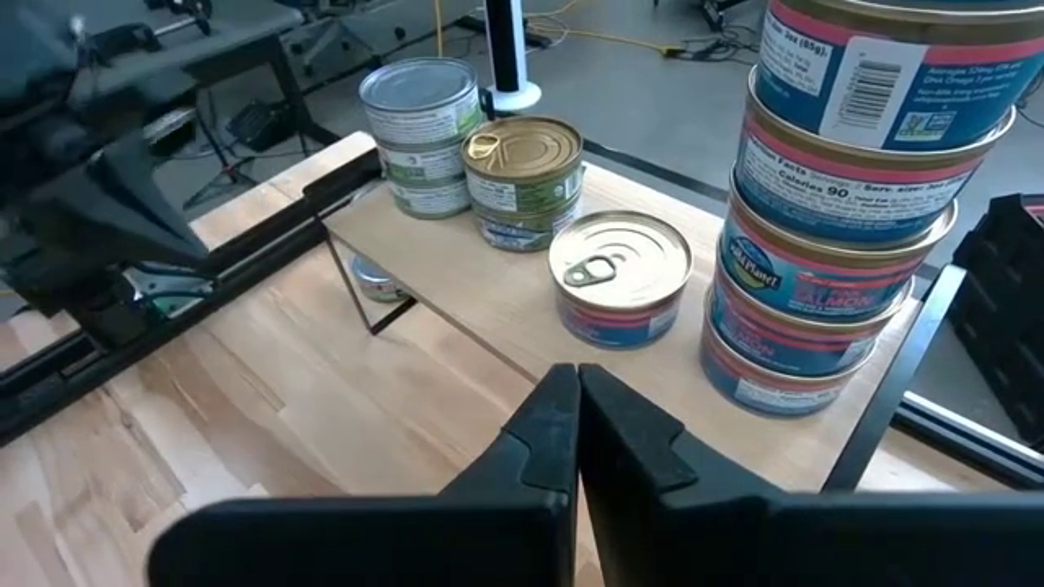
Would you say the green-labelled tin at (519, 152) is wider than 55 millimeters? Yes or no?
yes
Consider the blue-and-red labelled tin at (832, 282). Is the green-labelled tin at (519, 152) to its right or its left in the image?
left
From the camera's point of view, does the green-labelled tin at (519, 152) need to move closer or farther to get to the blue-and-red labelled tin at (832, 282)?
closer
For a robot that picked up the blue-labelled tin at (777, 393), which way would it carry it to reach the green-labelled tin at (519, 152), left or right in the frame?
left
